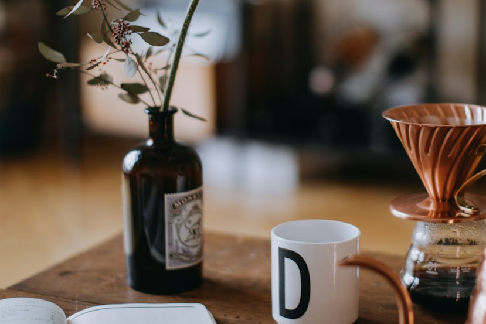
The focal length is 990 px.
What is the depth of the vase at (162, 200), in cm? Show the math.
Edge pixels: (157, 107), (160, 295)
Actual size ≈ 22.9 cm
Size in the image = sqrt((160 - 157)^2 + (295 - 107)^2) = 188 px
Depth = focal length * actual size / size in the image = 990 * 22.9 / 188 = 120.6 cm
